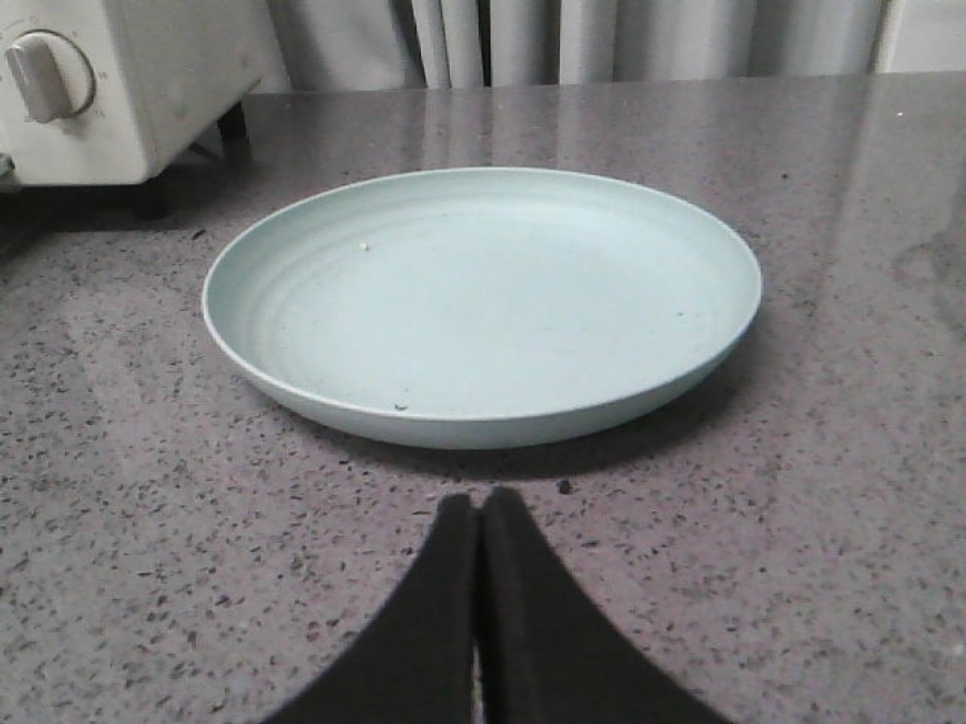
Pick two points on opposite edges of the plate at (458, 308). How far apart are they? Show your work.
Real size ~ 18.2 cm
Opposite edges: (203, 307), (756, 307)
Apparent size = 756 - 203 = 553 px
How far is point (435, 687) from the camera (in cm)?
6.6
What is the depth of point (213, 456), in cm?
22.5
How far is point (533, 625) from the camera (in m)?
0.077
